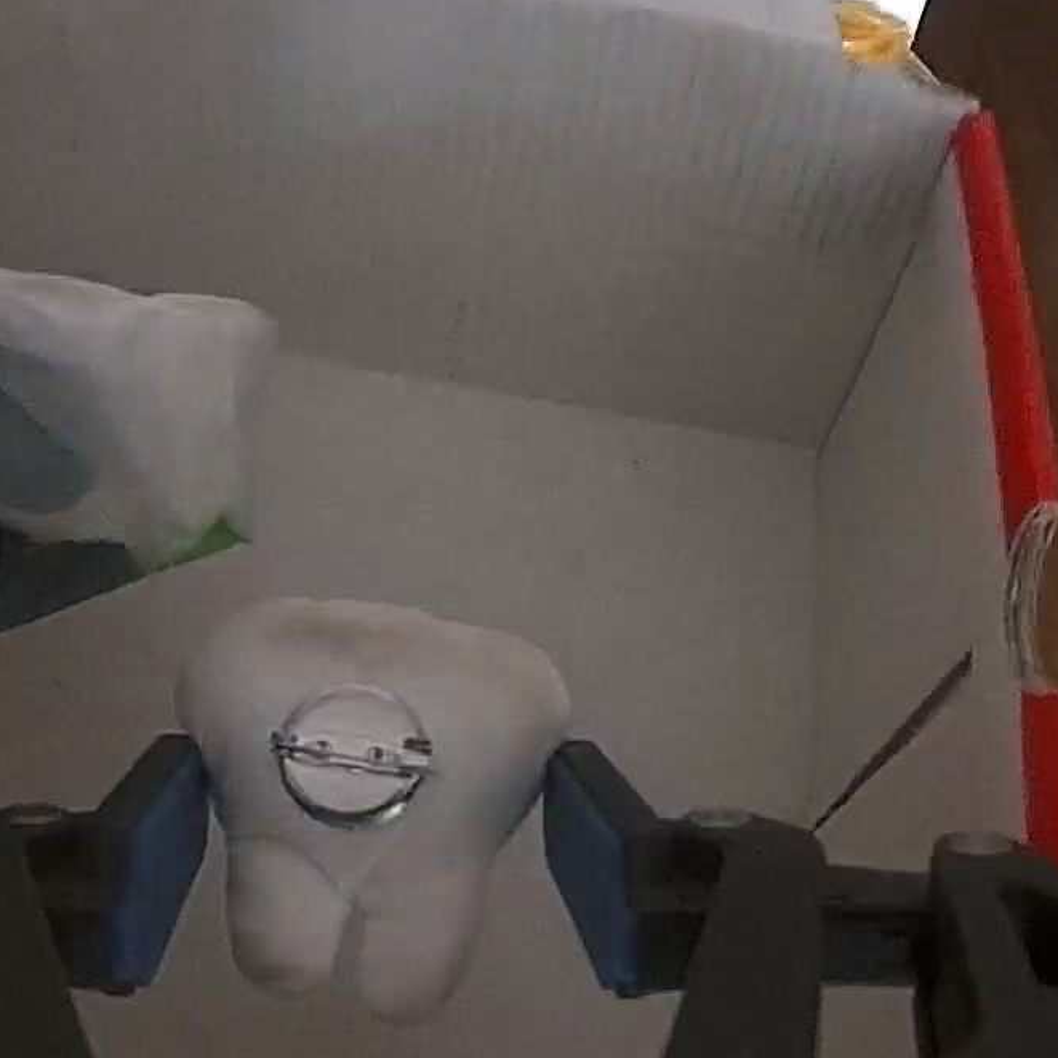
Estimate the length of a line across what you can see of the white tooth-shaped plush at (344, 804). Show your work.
Actual size ≈ 4.9 cm
Opposite edges: (294, 991), (398, 606)
Size in pixels = √((398 − 294)² + (991 − 606)²) = 399 px
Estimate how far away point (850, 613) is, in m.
0.227
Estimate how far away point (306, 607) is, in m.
0.166
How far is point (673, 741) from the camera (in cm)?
23.8
